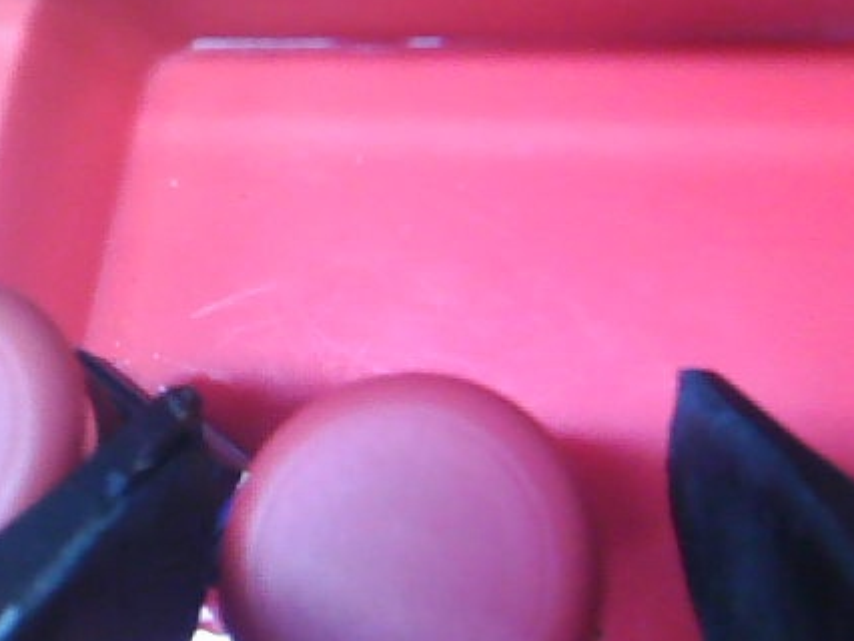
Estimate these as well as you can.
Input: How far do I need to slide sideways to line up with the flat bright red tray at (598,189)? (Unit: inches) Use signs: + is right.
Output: +1.1
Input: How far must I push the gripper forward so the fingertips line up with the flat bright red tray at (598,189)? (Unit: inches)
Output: 3.1
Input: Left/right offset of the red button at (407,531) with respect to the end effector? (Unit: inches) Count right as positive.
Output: -0.2
